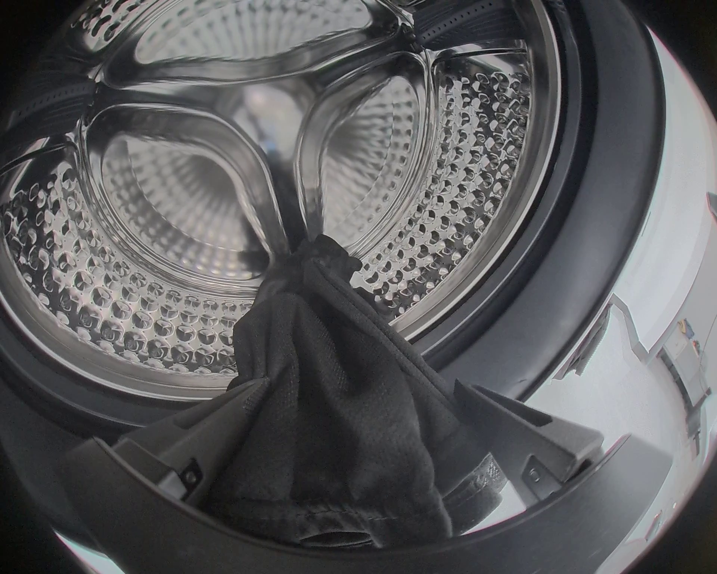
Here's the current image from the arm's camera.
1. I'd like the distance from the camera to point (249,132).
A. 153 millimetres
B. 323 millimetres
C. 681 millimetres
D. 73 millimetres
A.
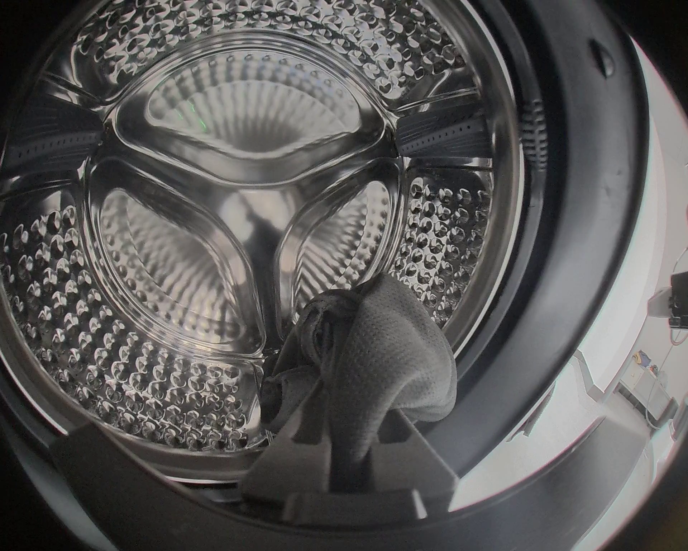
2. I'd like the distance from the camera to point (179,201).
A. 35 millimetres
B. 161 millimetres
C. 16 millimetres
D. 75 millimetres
B.
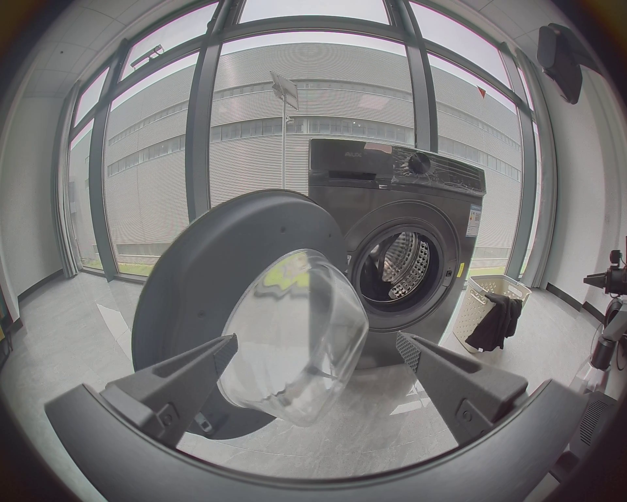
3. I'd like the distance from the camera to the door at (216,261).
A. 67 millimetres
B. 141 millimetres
B.
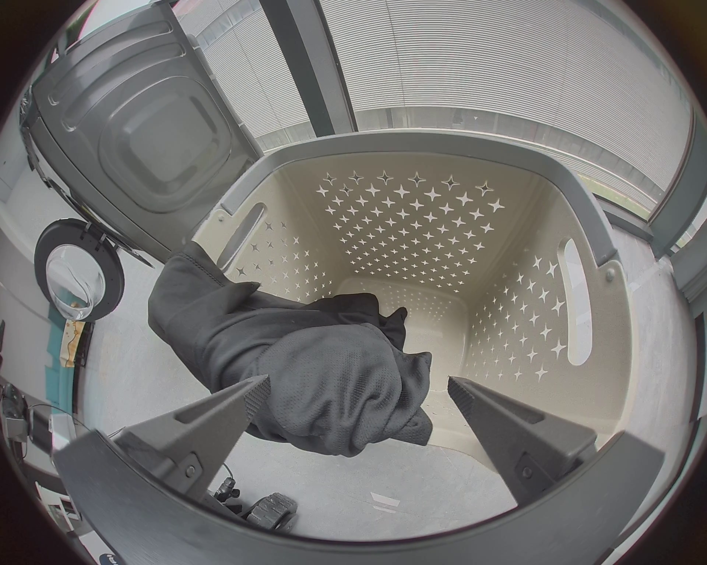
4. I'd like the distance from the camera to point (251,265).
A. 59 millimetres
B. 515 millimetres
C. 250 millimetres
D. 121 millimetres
C.
